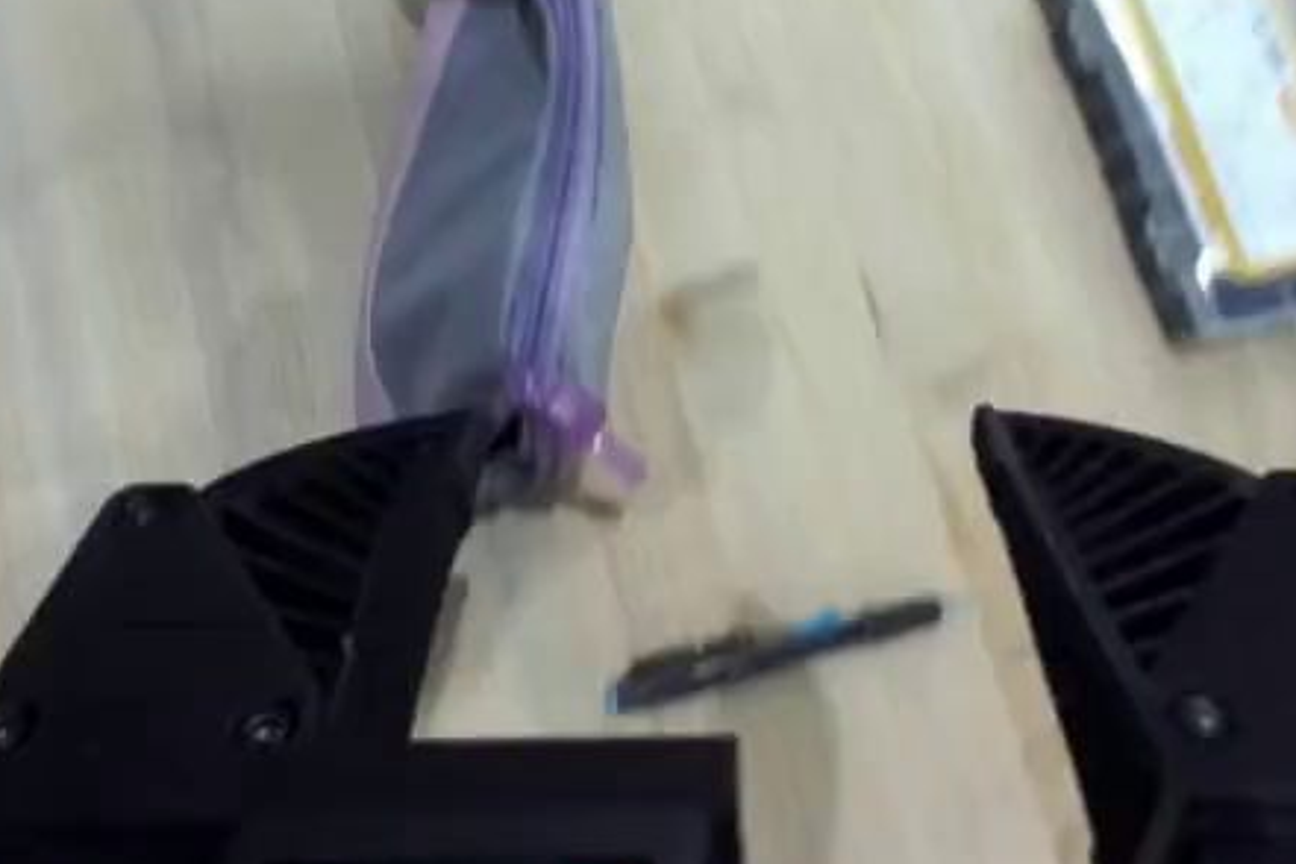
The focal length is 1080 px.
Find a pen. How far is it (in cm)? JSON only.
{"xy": [771, 653], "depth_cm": 38.6}
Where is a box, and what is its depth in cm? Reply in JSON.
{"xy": [1209, 116], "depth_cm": 48.5}
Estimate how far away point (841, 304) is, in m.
0.442
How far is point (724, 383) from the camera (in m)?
0.417
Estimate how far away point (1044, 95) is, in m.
0.508
